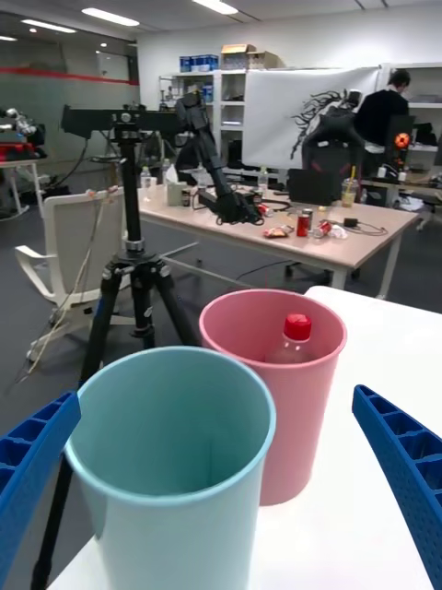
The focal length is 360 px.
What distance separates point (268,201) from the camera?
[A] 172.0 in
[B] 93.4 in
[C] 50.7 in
[B]
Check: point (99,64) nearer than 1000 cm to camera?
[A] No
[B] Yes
[B]
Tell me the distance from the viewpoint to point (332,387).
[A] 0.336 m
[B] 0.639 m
[B]
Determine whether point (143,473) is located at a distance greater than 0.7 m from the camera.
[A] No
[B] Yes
[A]
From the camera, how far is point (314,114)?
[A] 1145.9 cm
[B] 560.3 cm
[B]
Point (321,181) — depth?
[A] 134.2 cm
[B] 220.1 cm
[B]
